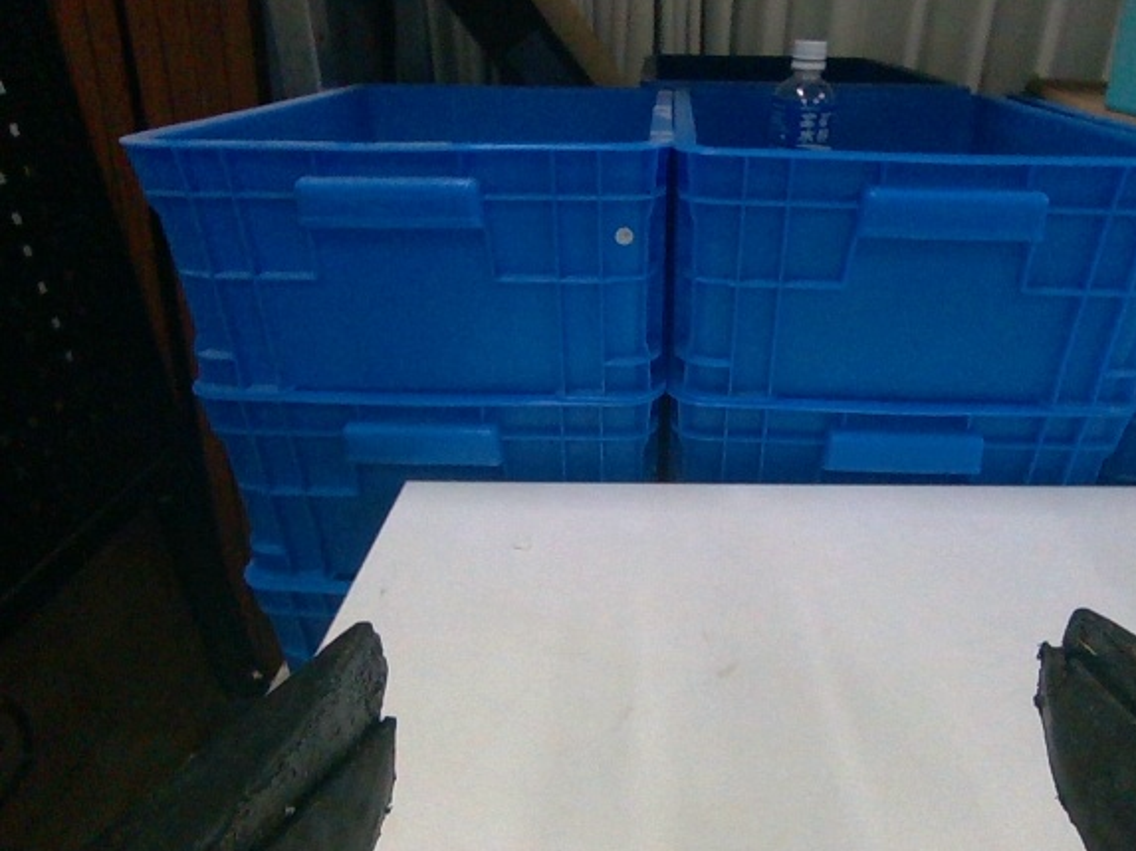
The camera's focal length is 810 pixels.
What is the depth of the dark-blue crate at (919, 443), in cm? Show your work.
Real span ≈ 30.0 cm
Edge pixels: (673, 436), (1113, 449)
Span in the image = √((1113 - 673)² + (449 - 436)²) = 440 px
Distance = focal length × real span / span in the image = 810 × 30.0 / 440 = 55.2 cm
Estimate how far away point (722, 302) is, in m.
0.50
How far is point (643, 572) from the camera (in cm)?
46.0
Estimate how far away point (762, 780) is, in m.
0.34
